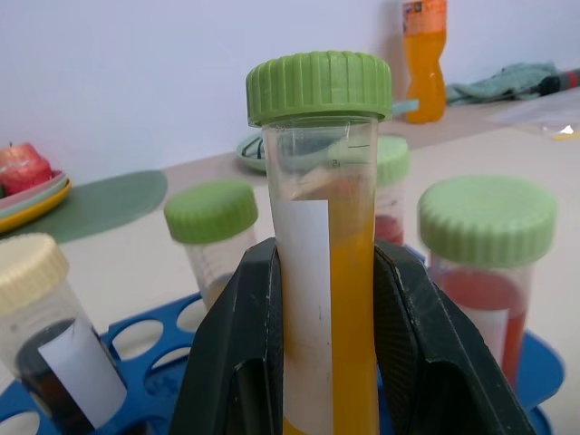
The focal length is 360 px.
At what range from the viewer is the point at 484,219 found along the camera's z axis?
87 millimetres

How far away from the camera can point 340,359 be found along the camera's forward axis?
0.276 feet

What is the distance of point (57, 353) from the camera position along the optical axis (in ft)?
0.412

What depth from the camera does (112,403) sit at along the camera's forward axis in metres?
0.143

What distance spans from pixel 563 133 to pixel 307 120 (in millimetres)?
486

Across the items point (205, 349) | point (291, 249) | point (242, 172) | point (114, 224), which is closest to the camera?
point (205, 349)

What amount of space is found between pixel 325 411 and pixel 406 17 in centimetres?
57.3

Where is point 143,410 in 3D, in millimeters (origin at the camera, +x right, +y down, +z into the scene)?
(-58, 77, 142)

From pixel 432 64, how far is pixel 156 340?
53.9cm

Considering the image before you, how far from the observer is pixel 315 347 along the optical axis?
3.29 inches

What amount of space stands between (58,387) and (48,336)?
20 mm

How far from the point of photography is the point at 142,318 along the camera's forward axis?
0.622ft

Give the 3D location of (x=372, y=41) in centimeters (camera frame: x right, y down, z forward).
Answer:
(13.7, -29.1, 58.3)

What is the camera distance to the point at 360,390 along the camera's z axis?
88 mm

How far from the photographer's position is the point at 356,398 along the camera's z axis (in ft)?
0.289

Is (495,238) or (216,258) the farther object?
(216,258)

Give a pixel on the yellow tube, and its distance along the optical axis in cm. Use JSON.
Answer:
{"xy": [324, 273], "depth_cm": 8.0}

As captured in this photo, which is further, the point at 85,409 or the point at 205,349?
the point at 85,409
